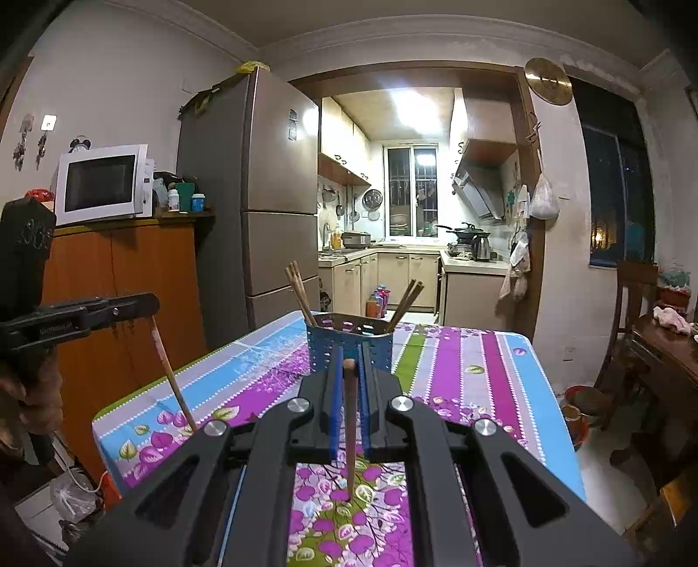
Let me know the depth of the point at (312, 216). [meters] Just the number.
1.436
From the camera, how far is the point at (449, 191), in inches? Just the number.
130.9
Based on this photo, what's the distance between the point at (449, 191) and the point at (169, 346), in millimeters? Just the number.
3568
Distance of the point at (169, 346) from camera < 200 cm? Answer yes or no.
Yes
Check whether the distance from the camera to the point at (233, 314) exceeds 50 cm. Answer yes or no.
Yes
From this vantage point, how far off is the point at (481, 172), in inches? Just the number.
79.6
